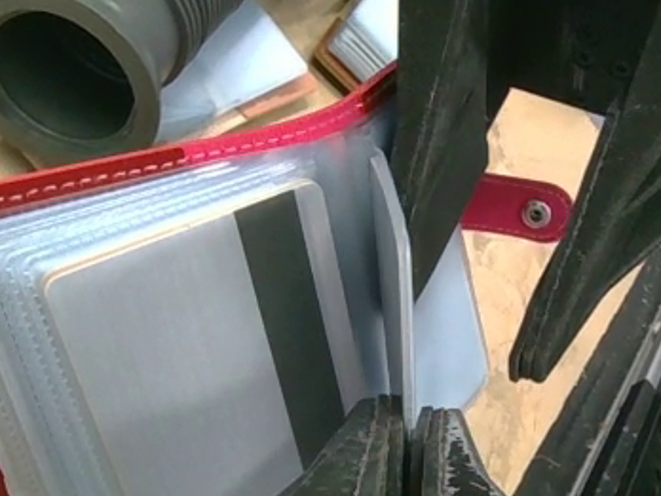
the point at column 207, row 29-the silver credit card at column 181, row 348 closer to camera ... silver credit card at column 181, row 348
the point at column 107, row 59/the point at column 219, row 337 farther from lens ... point at column 107, row 59
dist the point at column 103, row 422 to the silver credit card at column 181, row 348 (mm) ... 19
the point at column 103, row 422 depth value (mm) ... 153
